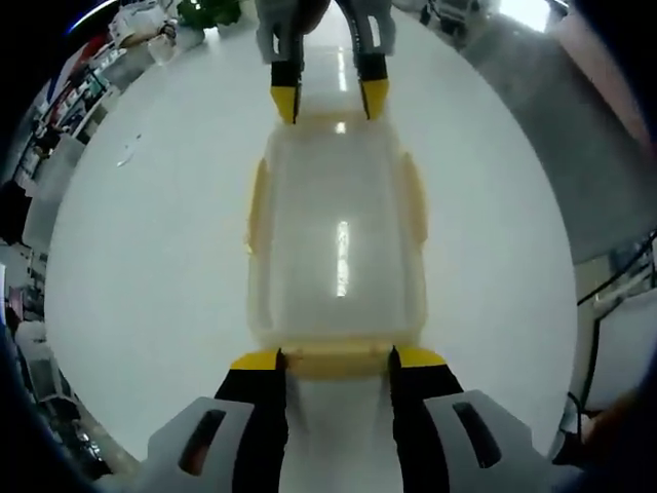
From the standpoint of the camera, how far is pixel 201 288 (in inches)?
5.46

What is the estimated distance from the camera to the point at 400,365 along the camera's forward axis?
0.267ft

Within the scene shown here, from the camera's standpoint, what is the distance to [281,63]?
0.117 m

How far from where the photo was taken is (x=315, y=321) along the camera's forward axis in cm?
11.9

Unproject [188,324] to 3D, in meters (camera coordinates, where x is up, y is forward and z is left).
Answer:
(-0.059, 0.131, 0.112)

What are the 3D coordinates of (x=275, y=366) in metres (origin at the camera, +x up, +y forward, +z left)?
(-0.052, 0.083, 0.026)

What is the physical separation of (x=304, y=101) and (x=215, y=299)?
20.6 cm

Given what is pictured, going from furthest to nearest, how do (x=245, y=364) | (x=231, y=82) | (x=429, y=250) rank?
(x=231, y=82) > (x=429, y=250) > (x=245, y=364)

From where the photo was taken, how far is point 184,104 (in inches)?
8.79

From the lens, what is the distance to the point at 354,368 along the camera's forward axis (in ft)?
0.358

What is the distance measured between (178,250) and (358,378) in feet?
0.552

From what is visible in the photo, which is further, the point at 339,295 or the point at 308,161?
the point at 308,161

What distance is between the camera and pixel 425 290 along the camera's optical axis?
5.17 inches

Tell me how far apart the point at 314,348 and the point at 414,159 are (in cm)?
15.8

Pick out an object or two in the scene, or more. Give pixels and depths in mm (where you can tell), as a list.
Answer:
- round white table (154,257): 148 mm
- yellow end latch (339,362): 109 mm
- clear plastic container (338,247)

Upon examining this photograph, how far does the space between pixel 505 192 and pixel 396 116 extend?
12.7cm

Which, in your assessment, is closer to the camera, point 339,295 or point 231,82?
point 339,295

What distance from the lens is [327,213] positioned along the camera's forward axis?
0.149 meters
